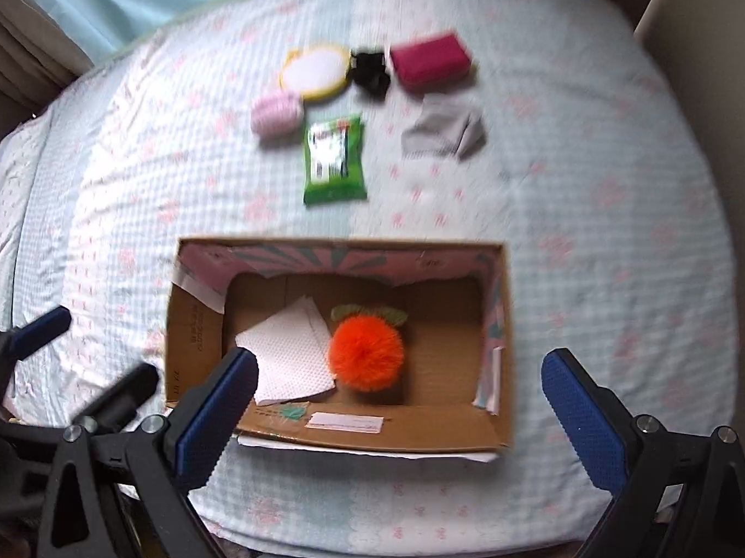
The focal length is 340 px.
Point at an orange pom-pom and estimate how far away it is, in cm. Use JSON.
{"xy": [365, 354], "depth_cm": 27.9}
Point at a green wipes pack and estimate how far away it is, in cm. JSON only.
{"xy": [331, 147], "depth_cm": 37.3}
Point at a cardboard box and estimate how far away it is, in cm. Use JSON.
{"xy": [453, 291], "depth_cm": 33.5}
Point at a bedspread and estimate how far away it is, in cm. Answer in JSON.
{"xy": [589, 174], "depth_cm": 35.4}
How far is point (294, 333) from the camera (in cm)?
33.9
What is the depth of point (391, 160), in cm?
38.4
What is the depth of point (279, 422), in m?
0.253
